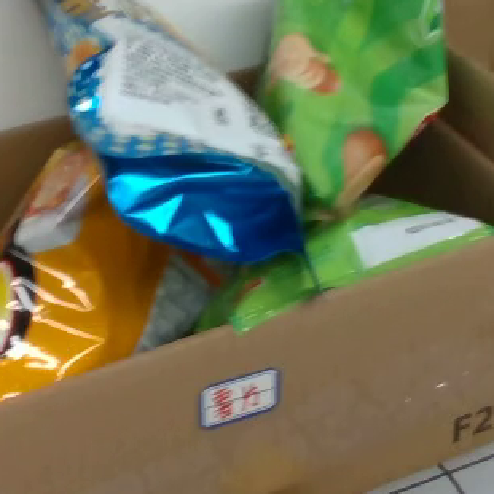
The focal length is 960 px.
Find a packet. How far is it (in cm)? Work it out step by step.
Pixel: (356, 69)
Edges: (269, 62), (444, 49)
Apparent size = √((444 − 269)² + (62 − 49)²) = 175 px
Physical size ≈ 8.9 cm
Distance from the camera = focal length × physical size / apparent size = 960 × 8.9 / 175 = 48.8 cm
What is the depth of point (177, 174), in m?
0.368
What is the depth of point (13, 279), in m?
0.447
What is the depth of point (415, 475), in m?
0.515
